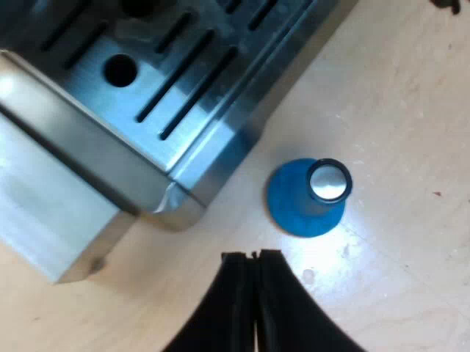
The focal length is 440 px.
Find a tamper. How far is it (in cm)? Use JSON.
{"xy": [307, 198], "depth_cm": 22.5}
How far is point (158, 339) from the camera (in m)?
0.267
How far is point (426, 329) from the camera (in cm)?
27.6
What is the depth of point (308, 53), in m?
0.267
